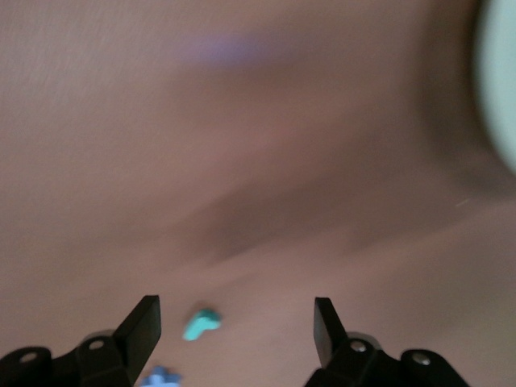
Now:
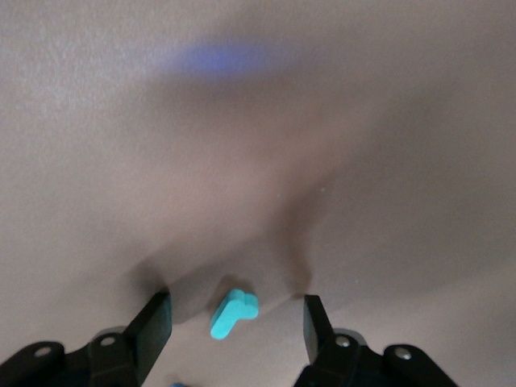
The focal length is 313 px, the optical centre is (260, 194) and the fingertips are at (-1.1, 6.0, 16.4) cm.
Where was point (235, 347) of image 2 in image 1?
[200, 345]
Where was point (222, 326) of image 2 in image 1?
[191, 332]
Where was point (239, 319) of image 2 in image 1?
[205, 329]
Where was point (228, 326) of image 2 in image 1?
[196, 332]
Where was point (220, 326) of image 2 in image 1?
[190, 332]
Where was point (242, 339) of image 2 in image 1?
[207, 341]
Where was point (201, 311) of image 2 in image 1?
[176, 322]
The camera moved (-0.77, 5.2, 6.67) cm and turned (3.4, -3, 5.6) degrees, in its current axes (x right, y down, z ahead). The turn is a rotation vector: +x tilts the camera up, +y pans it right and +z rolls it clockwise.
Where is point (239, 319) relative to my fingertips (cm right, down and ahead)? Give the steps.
In image 1: (205, 329)
Lens distortion: small
Corrected for the turn = (205, 329) rotated by (-3.4, 3, -5.6) degrees = (235, 355)
Shift in y = 355 - 319 = 36 px
Pixels from centre = 355 - 194 = 161 px
Depth = (focal length · move down - pixels from centre · move ahead) / shift = (313 · 5.2 - 161 · 6.67) / 36 = (1627.6 - 1073.87) / 36 = 553.73 / 36 = 15.4 cm
Right of the camera = (x - centre x) · depth / focal length = (239 - 260) · 15.4 / 313 = -1.0 cm
Down from the camera = (y - centre y) · depth / focal length = (319 - 194) · 15.4 / 313 = 6.2 cm
From the fingertips = (right, down, depth) - fingertips = (-1.0, 6.2, 15.4) - (-1.1, 6.0, 16.4) = (0.1, 0.2, -1.0) cm
Would the fingertips close on that exact spot? yes
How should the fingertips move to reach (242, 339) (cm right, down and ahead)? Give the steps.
In image 1: (207, 341)
Lens distortion: small
Corrected for the turn = (207, 341) rotated by (-3.4, 3, -5.6) degrees = (238, 367)
Shift in y = 367 - 339 = 28 px
Pixels from centre = 367 - 194 = 173 px
Depth = (focal length · move down - pixels from centre · move ahead) / shift = (313 · 5.2 - 173 · 6.67) / 28 = (1627.6 - 1153.91) / 28 = 473.69 / 28 = 16.9 cm
Right of the camera = (x - centre x) · depth / focal length = (242 - 260) · 16.9 / 313 = -1.0 cm
Down from the camera = (y - centre y) · depth / focal length = (339 - 194) · 16.9 / 313 = 7.8 cm
From the fingertips = (right, down, depth) - fingertips = (-1.0, 7.8, 16.9) - (-1.1, 6.0, 16.4) = (0.1, 1.8, 0.5) cm
Would the fingertips close on that exact spot? no
